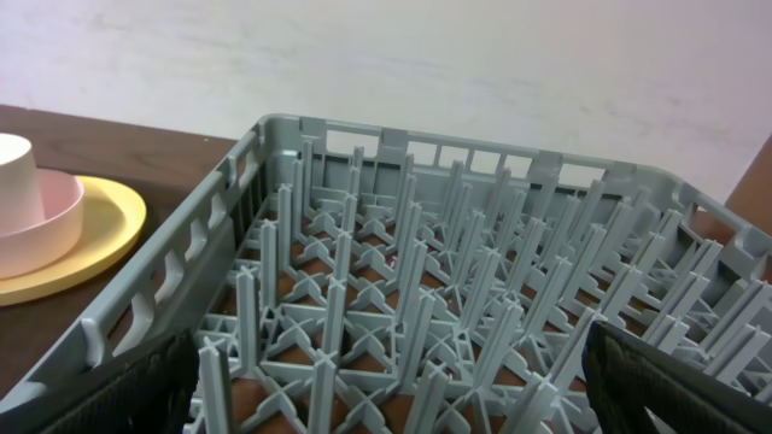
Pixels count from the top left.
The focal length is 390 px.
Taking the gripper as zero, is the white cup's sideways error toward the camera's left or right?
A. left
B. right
A.
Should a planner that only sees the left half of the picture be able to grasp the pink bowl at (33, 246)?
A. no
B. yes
B.
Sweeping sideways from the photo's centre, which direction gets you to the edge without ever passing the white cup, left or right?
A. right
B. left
A.
